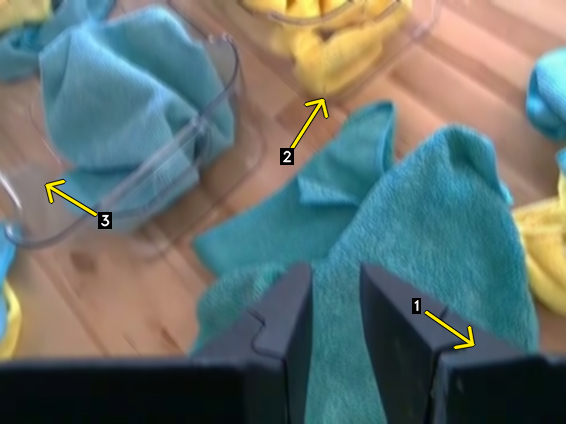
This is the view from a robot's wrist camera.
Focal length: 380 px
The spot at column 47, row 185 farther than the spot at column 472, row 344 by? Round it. 0.30m
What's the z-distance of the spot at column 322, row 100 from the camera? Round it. 0.33m
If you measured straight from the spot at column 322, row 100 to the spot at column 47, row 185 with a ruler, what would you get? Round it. 0.26m
